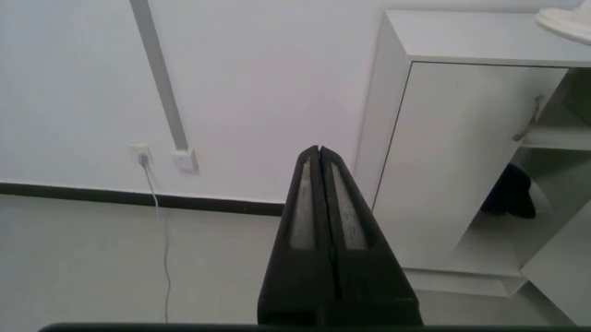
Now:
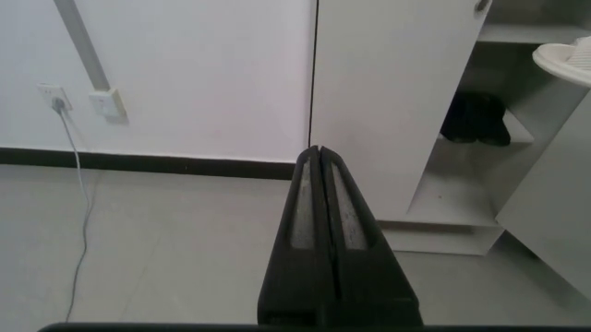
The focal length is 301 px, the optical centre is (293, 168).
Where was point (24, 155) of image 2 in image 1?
[105, 195]
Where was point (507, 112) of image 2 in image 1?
[532, 183]
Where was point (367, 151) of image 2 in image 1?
[419, 226]
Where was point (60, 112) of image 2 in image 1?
[144, 165]
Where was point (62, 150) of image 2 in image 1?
[141, 193]
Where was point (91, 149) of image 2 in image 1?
[165, 193]
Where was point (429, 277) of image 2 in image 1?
[460, 314]
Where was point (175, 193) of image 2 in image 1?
[238, 232]
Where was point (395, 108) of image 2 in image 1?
[447, 200]
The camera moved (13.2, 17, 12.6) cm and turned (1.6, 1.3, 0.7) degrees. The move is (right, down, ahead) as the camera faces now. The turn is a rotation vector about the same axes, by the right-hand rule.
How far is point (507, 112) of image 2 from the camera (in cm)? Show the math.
Match in image 1: (532, 183)
Lens distortion: small
Corrected for the turn = (532, 183) rotated by (-1.6, -1.3, -0.7) degrees = (522, 188)
Disparity in y = 188 - 112 = 76 px
Pixels from centre = 188 - 168 = 20 px
Depth = (focal length · move down - pixels from centre · move ahead) / disparity = (301 · 17 - 20 · 12.6) / 76 = (5117 - 252) / 76 = 4865 / 76 = 64.0 cm
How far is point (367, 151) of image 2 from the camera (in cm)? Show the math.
Match in image 1: (419, 226)
Lens distortion: small
Corrected for the turn = (419, 226) rotated by (-1.6, -1.3, -0.7) degrees = (412, 233)
Disparity in y = 233 - 151 = 82 px
Pixels from centre = 233 - 168 = 65 px
Depth = (focal length · move down - pixels from centre · move ahead) / disparity = (301 · 17 - 65 · 12.6) / 82 = (5117 - 819) / 82 = 4298 / 82 = 52.4 cm
